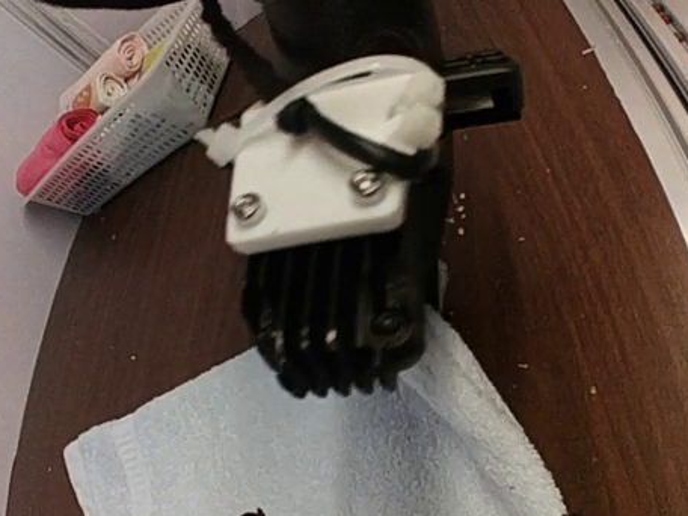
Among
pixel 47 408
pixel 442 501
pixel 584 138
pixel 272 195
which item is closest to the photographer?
pixel 272 195

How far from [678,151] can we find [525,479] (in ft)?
0.55

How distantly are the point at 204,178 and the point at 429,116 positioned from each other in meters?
0.42

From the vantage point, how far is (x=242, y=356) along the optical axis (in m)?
0.29

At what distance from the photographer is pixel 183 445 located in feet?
0.96

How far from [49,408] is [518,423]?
0.52 metres

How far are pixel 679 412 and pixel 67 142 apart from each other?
630mm

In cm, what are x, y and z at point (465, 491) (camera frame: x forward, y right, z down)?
(18.4, 4.7, 9.4)

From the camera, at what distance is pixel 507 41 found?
31.9 cm

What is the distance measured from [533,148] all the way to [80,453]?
392 mm

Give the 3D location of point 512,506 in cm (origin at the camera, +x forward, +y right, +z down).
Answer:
(16.8, 6.2, 9.4)

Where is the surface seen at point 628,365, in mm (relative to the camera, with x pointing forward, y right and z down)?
(175, 112, 42)

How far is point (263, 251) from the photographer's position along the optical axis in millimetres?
101

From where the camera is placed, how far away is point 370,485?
21.3cm

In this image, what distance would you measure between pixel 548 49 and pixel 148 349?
0.38 meters

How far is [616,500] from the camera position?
153 mm

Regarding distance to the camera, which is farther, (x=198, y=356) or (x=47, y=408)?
(x=47, y=408)

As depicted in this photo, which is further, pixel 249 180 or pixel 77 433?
pixel 77 433

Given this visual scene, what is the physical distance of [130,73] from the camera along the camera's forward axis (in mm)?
647

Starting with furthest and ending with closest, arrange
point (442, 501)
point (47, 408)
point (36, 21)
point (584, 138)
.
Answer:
point (36, 21), point (47, 408), point (584, 138), point (442, 501)

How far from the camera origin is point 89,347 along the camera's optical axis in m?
0.49

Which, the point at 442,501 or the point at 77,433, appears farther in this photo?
the point at 77,433

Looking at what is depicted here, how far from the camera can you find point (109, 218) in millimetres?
632
